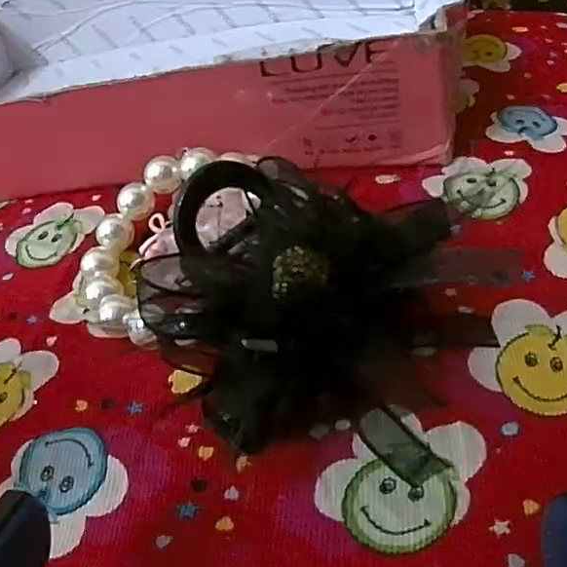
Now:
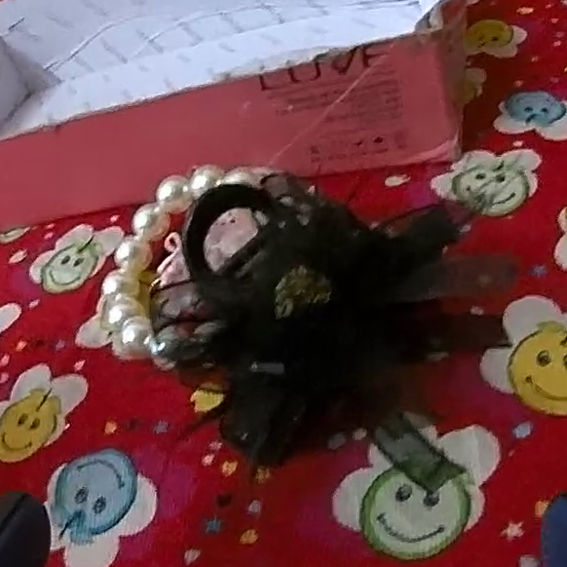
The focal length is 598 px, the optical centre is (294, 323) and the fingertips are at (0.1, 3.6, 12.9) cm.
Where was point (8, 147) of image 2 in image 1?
out of view
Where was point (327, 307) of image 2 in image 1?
[321, 291]
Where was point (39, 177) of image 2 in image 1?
[24, 149]
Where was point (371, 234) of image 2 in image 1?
[370, 220]
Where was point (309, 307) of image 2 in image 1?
[305, 287]
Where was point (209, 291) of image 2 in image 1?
[199, 268]
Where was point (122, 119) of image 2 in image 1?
[115, 94]
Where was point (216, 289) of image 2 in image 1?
[206, 266]
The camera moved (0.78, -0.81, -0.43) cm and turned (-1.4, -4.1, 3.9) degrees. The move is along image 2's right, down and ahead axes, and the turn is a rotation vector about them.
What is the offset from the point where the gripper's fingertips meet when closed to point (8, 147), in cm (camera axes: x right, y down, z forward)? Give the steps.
Same point in image 1: out of view, so can't triangulate
Estimated depth ≈ 21.5 cm
Right of the camera ≈ -11.6 cm
Down from the camera ≈ -7.1 cm
From the fingertips = (right, down, depth) − fingertips = (-11.6, -7.1, 21.5) − (0.1, 3.6, 12.9) = (-11.7, -10.7, 8.6) cm
Between the fingers? no
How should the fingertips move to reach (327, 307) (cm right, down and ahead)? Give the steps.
Same point in image 1: (321, 291)
Lens distortion: small
Corrected for the turn = (321, 291) rotated by (1.4, 4.1, -3.9) degrees = (361, 273)
Disparity in x = 361 − 327 = 34 px
Pixels from centre = 361 − 294 = 67 px
Depth = (focal length × move right − pixels from centre × move ahead) ÷ disparity = (598 × 0.78 − 67 × (-0.43)) ÷ 34 = (466.44 − (-28.81)) ÷ 34 = 495.25 ÷ 34 = 14.6 cm
Right of the camera = (x − centre x) × depth ÷ focal length = (327 − 294) × 14.6 ÷ 598 = 0.8 cm
Down from the camera = (y − centre y) × depth ÷ focal length = (307 − 323) × 14.6 ÷ 598 = -0.4 cm
From the fingertips = (right, down, depth) − fingertips = (0.8, -0.4, 14.6) − (0.1, 3.6, 12.9) = (0.7, -4.0, 1.7) cm
Between the fingers? no
